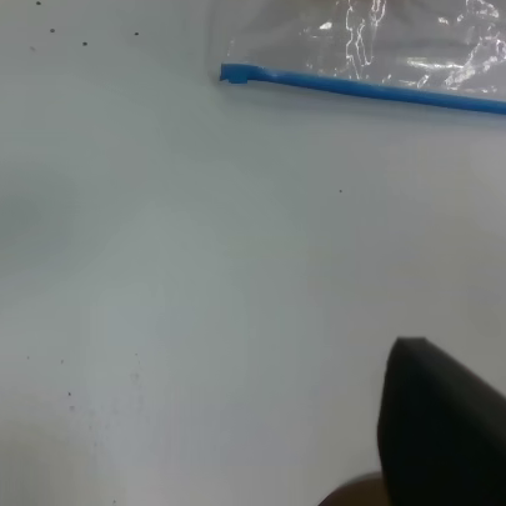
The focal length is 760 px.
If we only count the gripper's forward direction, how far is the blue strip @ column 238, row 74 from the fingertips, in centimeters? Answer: About 34.8 centimeters along the axis.
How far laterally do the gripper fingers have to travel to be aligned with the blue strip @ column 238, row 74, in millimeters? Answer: Close to 49 millimeters to the right.
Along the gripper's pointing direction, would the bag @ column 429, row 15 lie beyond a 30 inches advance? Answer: no
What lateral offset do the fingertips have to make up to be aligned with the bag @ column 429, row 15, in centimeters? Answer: Around 16.9 centimeters to the right.
